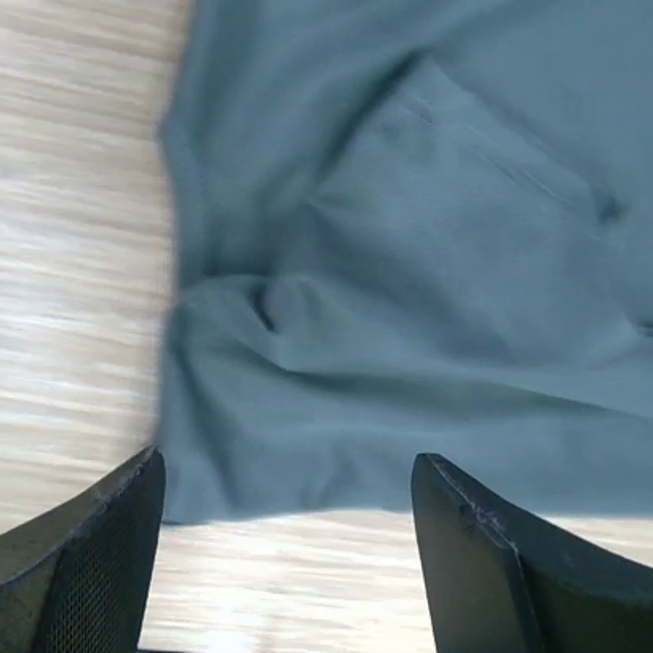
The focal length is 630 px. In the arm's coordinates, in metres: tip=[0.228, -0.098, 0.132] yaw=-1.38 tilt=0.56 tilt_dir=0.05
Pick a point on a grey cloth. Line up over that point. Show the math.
Grey cloth: pixel (502, 235)
Spot straight below the gripper: (270, 339)
Offset right in the picture ≈ 0.096 m
Offset up in the picture ≈ 0.042 m
Picture right, in the arm's axes = (cos(yaw), sin(yaw)) = (cos(-1.38), sin(-1.38)) = (0.190, -0.982)
Picture up, in the arm's axes = (-sin(yaw), cos(yaw)) = (0.982, 0.190)
Move = offset right × picture right + offset up × picture up = 0.096 × (0.190, -0.982) + 0.042 × (0.982, 0.190) = (0.059, -0.086) m
New position = tip + move = (0.228, -0.098) + (0.059, -0.086) = (0.287, -0.184) m
Distance to move = √(0.059² + (-0.086)²) = 0.104 m
Already lined up (within 0.02 m)? 0.104 ≥ 0.02, so no
